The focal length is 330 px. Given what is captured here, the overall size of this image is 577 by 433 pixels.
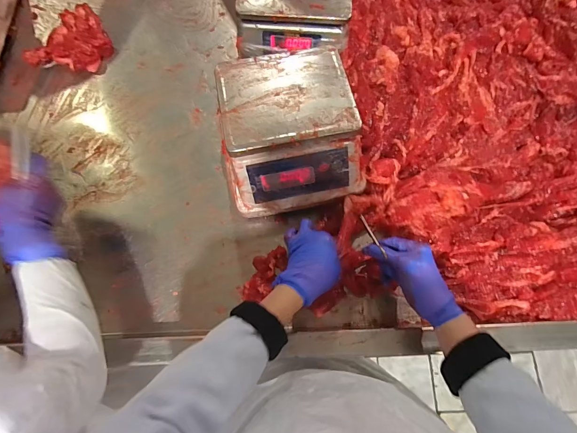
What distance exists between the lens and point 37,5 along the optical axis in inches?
30.04

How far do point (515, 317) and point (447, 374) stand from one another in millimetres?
193

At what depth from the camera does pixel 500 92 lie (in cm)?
55.6

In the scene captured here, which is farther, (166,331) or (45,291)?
(166,331)

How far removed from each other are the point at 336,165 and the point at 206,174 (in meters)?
0.261

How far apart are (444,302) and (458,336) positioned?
4.2cm

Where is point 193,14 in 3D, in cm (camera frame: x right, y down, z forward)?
(-21.3, -45.4, 73.0)

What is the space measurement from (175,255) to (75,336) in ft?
0.645

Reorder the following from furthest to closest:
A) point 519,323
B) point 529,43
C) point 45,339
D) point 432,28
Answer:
point 432,28, point 529,43, point 519,323, point 45,339

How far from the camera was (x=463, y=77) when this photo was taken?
0.574 metres

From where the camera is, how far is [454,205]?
0.539 m

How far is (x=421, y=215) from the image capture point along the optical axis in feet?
1.780

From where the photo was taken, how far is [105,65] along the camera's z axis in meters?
0.718

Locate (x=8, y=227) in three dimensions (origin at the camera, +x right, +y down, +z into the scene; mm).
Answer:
(-359, 14, 435)

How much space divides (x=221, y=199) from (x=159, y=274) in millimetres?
168

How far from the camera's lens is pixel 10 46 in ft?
2.403

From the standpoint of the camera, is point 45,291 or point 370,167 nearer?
point 45,291

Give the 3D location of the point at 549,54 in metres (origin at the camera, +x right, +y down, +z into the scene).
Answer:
(0.455, -0.281, 0.545)

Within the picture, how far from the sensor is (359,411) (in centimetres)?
30.5

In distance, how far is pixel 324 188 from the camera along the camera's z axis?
21.48 inches

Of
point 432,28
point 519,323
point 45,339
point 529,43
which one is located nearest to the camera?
point 45,339

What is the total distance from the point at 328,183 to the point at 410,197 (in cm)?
14.2

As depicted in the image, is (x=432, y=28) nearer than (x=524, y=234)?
No
